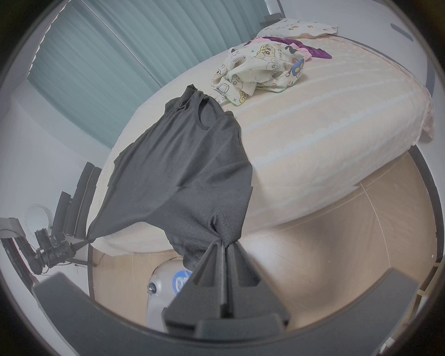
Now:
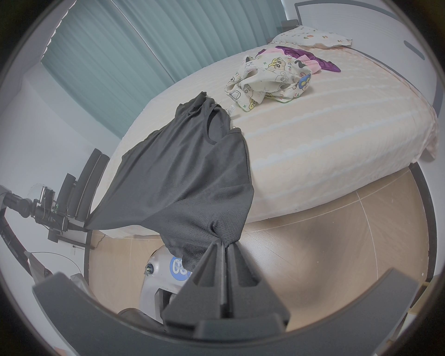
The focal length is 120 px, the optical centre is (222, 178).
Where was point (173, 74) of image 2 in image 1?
[159, 80]
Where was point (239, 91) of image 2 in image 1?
[227, 83]
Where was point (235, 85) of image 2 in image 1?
[222, 78]
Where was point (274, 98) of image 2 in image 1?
[266, 89]
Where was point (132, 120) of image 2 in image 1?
[122, 129]
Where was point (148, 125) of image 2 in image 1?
[135, 133]
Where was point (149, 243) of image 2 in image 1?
[150, 258]
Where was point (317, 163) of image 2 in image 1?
[326, 155]
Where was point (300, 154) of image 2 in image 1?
[305, 146]
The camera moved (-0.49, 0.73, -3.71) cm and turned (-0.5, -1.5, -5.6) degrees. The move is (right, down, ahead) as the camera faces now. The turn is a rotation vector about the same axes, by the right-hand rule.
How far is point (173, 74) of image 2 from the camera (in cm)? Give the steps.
Same point in image 1: (159, 80)
Lens distortion: too large to triangulate
Depth ≈ 121.8 cm
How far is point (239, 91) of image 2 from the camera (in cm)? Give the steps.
Same point in image 1: (227, 83)
Lens distortion: too large to triangulate
Depth ≈ 26.6 cm
